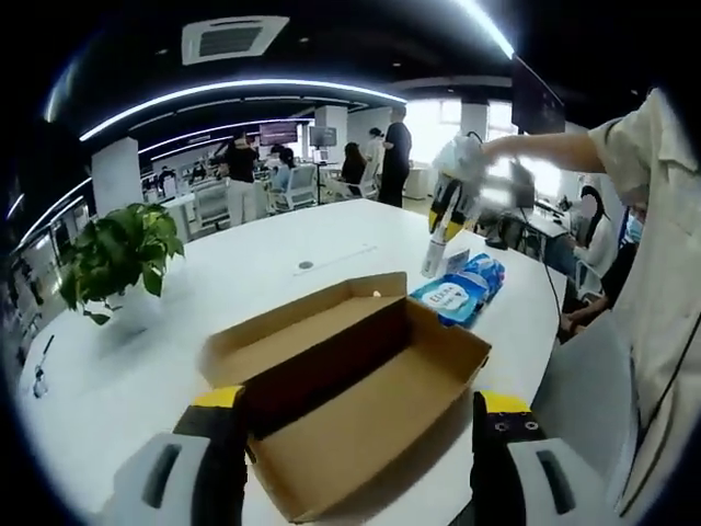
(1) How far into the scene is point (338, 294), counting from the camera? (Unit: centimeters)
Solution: 45.4 cm.
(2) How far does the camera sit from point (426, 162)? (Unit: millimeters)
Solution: 4381 mm.
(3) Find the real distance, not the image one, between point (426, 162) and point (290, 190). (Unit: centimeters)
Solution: 330.0 cm.
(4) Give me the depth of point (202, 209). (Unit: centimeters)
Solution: 229.0 cm.
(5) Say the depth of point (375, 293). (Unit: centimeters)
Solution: 41.1 cm.
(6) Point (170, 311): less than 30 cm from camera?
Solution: No.
